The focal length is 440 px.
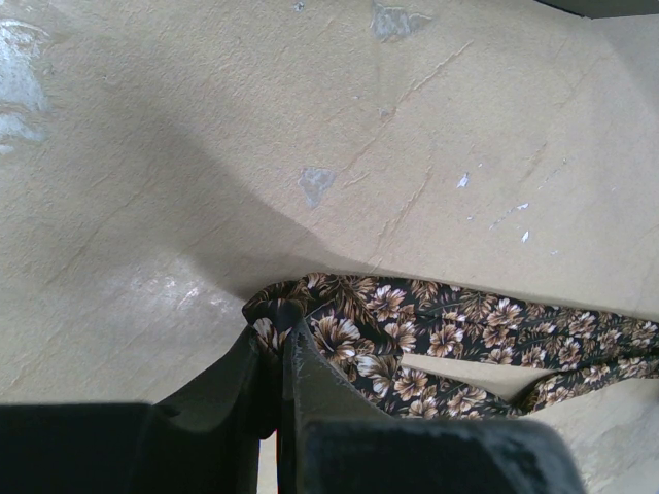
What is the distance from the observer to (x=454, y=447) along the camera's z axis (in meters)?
0.033

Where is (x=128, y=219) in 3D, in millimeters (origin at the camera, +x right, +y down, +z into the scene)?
(-71, -10, 151)

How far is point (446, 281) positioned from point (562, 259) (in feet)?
0.341

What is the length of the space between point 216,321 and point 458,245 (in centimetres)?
13.5

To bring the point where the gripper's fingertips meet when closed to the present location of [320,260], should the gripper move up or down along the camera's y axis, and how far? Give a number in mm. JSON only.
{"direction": "up", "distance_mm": 20}

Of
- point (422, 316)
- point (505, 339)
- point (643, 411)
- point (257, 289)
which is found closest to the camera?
point (257, 289)

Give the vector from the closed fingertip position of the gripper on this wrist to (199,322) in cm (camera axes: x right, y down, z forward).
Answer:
(-3.8, 0.5, 3.3)

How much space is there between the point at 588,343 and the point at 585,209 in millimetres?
127

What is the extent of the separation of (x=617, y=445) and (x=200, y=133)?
0.558 metres

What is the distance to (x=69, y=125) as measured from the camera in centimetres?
13.2

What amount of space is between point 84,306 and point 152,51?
0.091 m

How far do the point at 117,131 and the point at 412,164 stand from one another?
126 millimetres

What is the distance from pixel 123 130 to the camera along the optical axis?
140mm

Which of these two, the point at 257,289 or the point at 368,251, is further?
the point at 368,251

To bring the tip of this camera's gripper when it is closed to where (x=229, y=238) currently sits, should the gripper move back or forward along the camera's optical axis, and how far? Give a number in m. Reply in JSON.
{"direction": "forward", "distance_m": 0.026}

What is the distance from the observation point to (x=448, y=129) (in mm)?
209

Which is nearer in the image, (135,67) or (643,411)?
(135,67)

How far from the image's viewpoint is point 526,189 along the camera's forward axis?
255mm

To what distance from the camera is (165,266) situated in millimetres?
164

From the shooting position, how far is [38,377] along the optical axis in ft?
0.509

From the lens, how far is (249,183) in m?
0.169

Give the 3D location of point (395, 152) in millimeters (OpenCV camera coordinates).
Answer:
(29, -42, 199)

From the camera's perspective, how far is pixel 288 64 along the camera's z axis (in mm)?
160

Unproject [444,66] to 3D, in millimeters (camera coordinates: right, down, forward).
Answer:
(49, -78, 195)

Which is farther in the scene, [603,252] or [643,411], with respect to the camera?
[643,411]

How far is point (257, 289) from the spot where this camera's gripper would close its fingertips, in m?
0.045

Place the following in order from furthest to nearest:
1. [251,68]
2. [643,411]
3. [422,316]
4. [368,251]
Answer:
[643,411] → [422,316] → [368,251] → [251,68]
